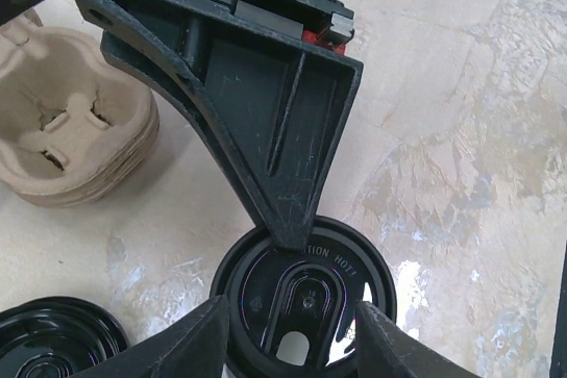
* **measured fingertip distance to the round black plastic lid at (293, 300):** 38 millimetres
